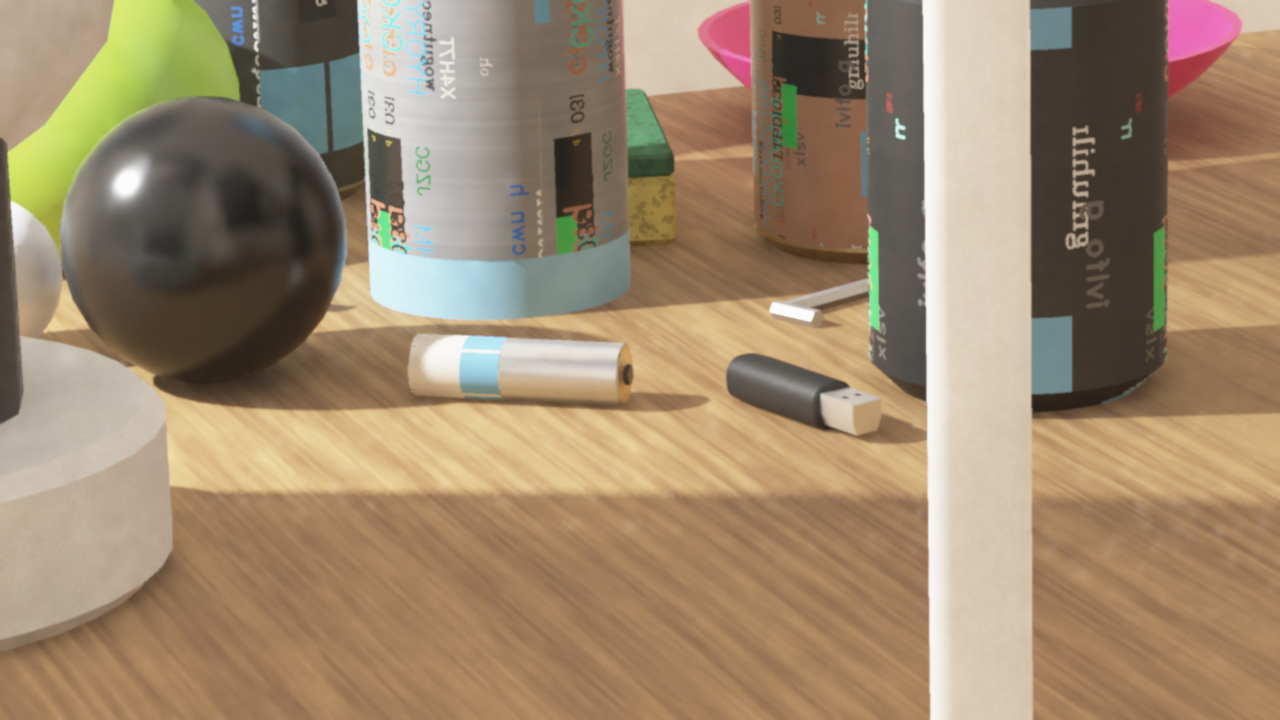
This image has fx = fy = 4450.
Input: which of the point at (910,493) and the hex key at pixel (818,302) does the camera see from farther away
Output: the hex key at pixel (818,302)
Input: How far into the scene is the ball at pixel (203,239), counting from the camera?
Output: 1.005 meters
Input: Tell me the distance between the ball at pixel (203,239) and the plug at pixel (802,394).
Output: 0.140 meters
